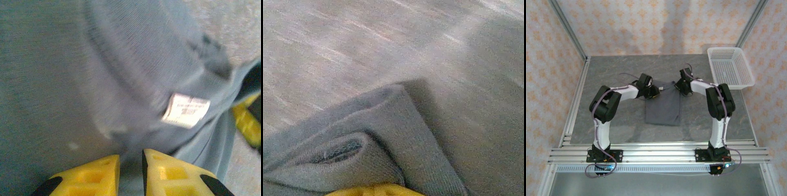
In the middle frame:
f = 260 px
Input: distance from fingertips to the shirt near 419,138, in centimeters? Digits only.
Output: 2.7
